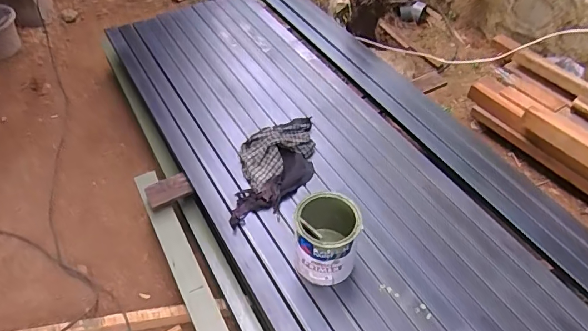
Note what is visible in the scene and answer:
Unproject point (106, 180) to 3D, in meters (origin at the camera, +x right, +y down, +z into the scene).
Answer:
(-0.732, 0.058, 1.733)

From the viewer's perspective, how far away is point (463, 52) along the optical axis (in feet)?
7.711

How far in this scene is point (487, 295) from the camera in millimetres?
1191

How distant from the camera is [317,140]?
5.081 ft

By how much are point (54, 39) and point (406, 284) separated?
2294 mm

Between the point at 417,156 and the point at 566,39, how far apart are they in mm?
1126

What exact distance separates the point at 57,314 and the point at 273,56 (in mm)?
1274

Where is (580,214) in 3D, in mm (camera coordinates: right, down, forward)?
(1096, 188, 1693)

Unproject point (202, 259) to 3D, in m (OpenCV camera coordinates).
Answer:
(-0.283, 0.291, 1.369)

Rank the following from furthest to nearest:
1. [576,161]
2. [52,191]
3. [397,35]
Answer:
[397,35] > [52,191] > [576,161]

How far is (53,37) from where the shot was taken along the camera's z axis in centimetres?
243.9

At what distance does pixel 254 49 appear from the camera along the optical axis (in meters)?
1.960

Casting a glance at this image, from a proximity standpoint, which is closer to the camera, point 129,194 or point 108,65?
point 129,194

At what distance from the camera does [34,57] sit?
2305 mm

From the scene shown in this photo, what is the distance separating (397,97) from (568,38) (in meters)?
0.839

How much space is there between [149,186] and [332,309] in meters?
0.718

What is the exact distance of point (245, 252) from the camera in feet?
4.127

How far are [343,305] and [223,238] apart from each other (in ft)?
1.299

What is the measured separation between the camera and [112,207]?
5.491ft

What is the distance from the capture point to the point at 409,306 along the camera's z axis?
114.4cm

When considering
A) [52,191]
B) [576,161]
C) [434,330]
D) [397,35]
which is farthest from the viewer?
[397,35]

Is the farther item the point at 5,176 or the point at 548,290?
the point at 5,176

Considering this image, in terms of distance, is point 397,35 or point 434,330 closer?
point 434,330
